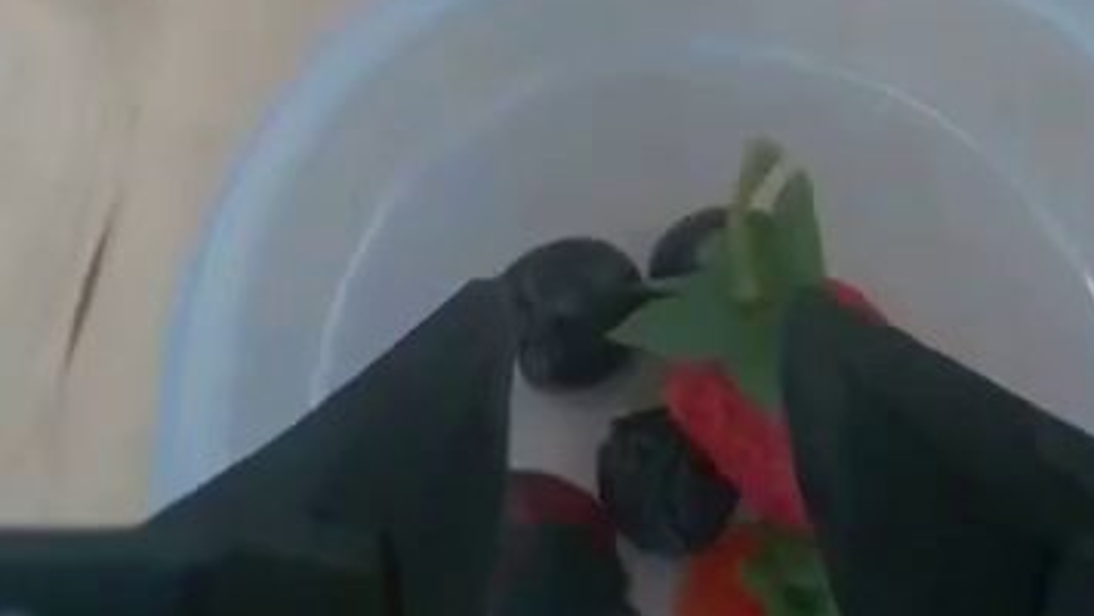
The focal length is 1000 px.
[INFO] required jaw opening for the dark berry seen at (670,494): 1.9 cm
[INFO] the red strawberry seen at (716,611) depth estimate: 13.8 cm
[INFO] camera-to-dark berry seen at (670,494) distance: 13.5 cm
